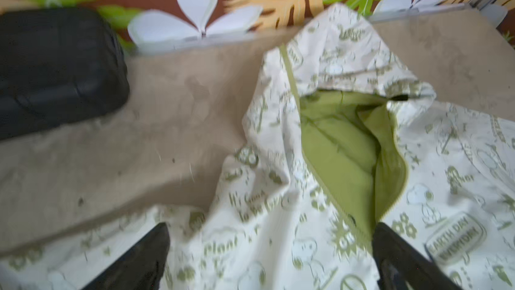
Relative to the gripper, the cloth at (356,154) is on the right.
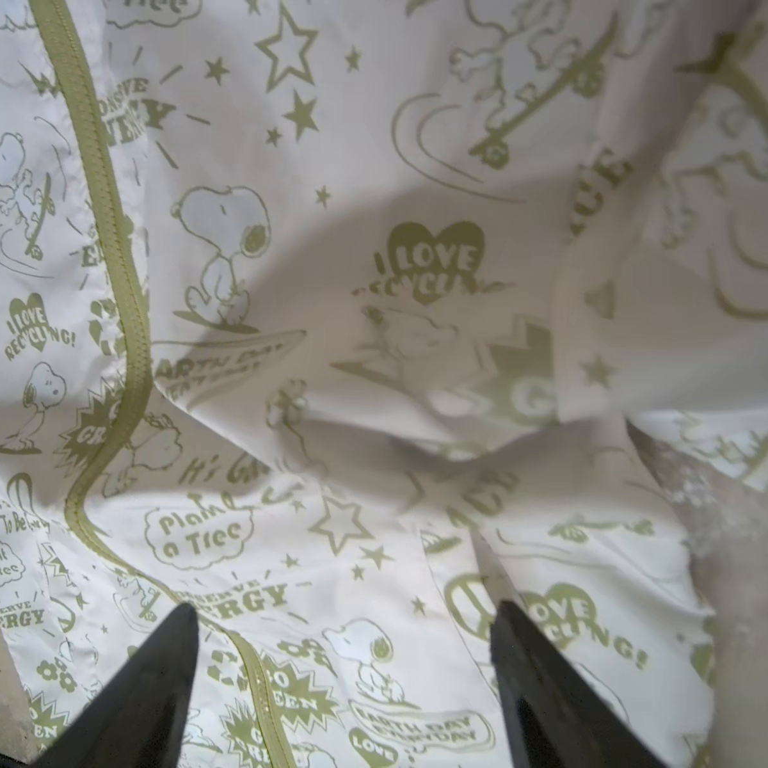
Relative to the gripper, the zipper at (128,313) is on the left.
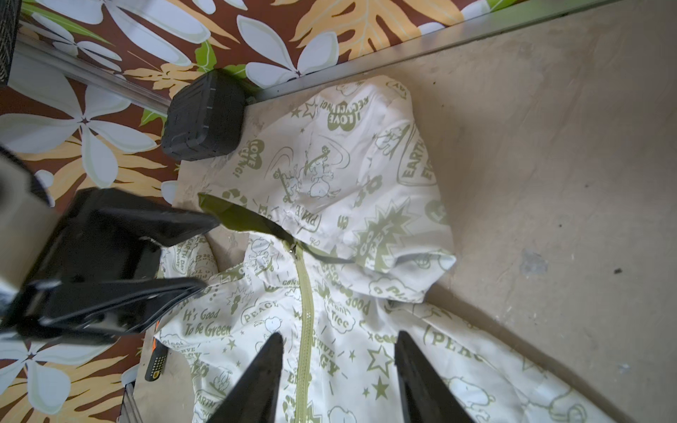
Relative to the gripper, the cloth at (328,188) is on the left.
